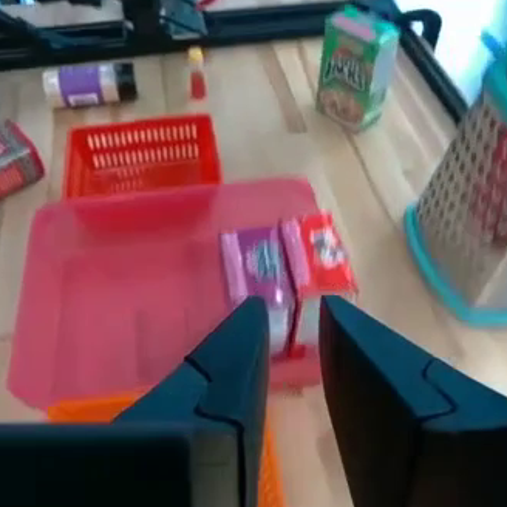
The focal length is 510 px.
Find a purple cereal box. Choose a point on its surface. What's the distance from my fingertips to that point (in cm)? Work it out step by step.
Where the fingertips would meet: pixel (304, 323), depth ≈ 10.9 cm
Purple cereal box: pixel (255, 272), depth ≈ 33.4 cm
Ahead = object depth − fingertip depth = 33.4 − 10.9 = 22.5 cm
Right of the fingertips ≈ -1.0 cm
Down from the fingertips ≈ 0.5 cm
Total distance = √(ahead² + right² + down²) = √(22.5² + (-1.0)² + 0.5²) = 22.5 cm
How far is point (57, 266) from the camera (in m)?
0.473
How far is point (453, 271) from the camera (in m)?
0.452
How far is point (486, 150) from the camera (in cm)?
38.4
